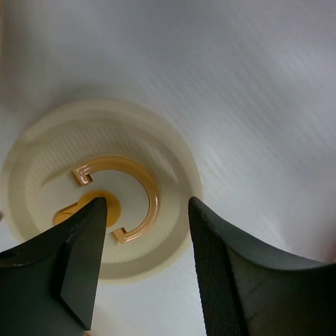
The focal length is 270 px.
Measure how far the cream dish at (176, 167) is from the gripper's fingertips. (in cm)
~2.7 centimetres

